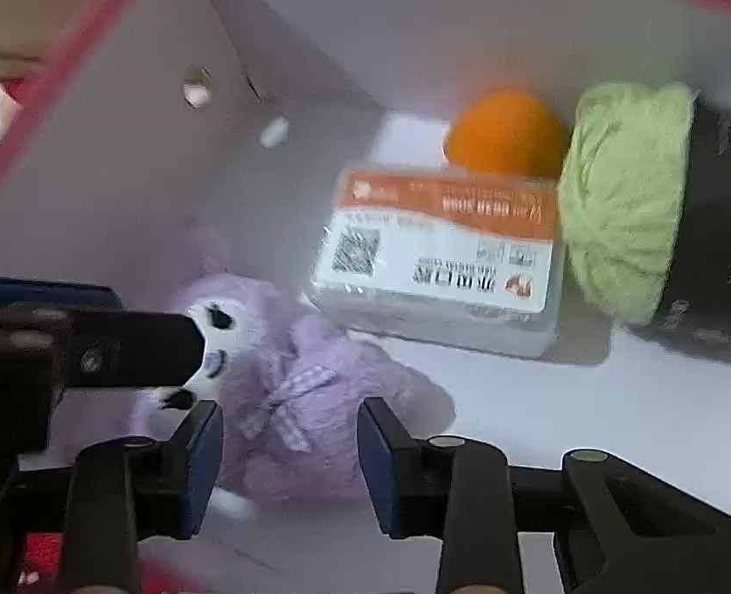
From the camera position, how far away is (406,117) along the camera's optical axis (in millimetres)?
279

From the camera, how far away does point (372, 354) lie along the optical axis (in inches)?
8.12

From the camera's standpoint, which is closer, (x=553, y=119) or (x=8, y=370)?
(x=8, y=370)

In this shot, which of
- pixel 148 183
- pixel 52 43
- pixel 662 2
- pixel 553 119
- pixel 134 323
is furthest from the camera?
pixel 52 43

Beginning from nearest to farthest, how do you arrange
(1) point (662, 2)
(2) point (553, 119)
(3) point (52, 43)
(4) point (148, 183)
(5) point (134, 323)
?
(5) point (134, 323)
(1) point (662, 2)
(2) point (553, 119)
(4) point (148, 183)
(3) point (52, 43)

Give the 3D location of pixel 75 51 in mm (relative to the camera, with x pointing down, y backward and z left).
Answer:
(-85, -197, 99)

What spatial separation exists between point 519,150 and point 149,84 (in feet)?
0.477

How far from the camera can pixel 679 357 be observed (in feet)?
0.699

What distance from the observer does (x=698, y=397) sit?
0.677ft

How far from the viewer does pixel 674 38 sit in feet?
0.587

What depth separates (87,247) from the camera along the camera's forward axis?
229mm

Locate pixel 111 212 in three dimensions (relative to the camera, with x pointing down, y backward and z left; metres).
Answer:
(-0.033, -0.238, 0.099)

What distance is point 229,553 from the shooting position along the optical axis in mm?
215

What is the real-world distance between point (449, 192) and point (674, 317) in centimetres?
8.8

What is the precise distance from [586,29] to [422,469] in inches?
6.26

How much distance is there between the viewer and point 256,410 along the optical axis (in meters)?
0.195

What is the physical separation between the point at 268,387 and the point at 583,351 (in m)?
0.111

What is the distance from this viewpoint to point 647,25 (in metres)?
0.180

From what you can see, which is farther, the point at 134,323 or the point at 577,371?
the point at 577,371

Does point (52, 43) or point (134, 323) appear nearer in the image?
point (134, 323)

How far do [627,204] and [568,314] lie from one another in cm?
6.0

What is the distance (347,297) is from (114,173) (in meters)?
0.103

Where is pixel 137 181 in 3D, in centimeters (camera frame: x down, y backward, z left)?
(-4.6, -24.6, 9.1)
